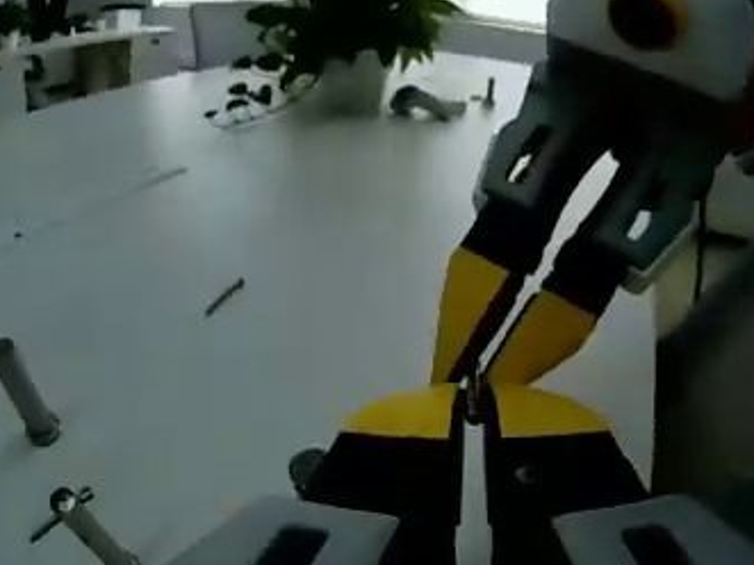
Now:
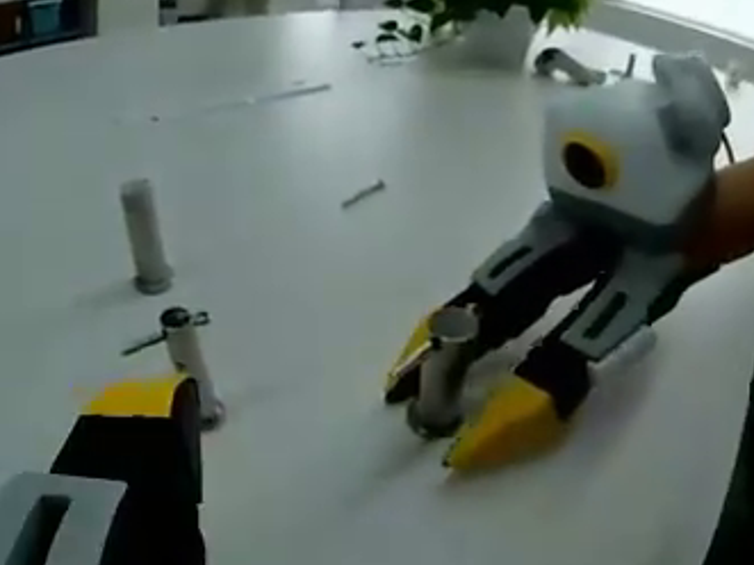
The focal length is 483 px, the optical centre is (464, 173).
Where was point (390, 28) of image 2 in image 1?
[240, 92]
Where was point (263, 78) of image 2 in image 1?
[125, 164]
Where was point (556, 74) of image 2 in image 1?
[415, 111]
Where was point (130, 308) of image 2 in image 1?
[29, 467]
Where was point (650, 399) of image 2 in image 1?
hidden
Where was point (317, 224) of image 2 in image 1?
[188, 338]
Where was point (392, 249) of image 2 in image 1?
[266, 355]
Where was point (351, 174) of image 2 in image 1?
[215, 271]
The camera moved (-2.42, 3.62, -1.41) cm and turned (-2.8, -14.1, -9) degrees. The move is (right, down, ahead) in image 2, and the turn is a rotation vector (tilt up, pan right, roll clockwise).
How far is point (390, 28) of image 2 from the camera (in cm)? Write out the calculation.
In image 1: (240, 92)
Lens distortion: too large to triangulate
Estimated depth ≈ 81.2 cm
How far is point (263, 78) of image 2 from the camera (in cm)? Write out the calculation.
In image 1: (125, 164)
Lens distortion: too large to triangulate
Estimated depth ≈ 63.8 cm
